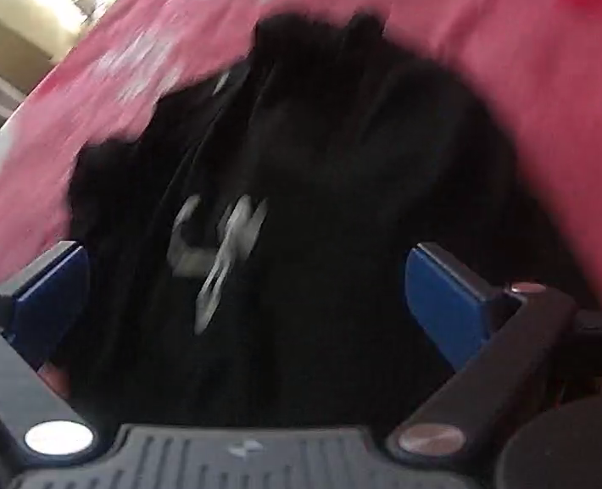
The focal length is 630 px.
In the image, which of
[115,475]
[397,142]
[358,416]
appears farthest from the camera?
[397,142]

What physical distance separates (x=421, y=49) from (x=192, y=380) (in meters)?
0.206

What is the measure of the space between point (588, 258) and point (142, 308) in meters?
0.256

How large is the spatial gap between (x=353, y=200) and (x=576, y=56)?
0.121 m

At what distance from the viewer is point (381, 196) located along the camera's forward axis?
0.913 feet

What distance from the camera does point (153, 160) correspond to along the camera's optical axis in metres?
0.418

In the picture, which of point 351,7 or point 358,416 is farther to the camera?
point 351,7

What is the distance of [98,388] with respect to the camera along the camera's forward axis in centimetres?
36.9

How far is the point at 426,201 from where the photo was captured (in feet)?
0.856

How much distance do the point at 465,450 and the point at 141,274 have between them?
0.343 metres

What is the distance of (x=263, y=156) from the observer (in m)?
0.345

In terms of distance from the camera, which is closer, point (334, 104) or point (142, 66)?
point (334, 104)

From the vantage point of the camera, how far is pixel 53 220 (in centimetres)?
52.0

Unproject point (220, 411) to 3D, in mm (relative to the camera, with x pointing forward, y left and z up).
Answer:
(292, 37, -80)

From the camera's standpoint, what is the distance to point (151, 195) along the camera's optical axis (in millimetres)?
413

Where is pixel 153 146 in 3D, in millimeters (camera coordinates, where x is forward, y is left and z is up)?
(423, 102, 67)

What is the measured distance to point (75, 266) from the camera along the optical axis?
0.120 metres

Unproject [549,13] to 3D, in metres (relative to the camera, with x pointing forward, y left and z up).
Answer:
(0.270, -0.121, 0.105)

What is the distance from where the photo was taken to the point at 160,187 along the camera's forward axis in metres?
0.409

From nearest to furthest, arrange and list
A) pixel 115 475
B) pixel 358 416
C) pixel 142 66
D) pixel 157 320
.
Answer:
pixel 115 475 < pixel 358 416 < pixel 157 320 < pixel 142 66

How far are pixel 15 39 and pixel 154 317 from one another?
200.3cm

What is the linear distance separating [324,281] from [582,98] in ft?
0.450
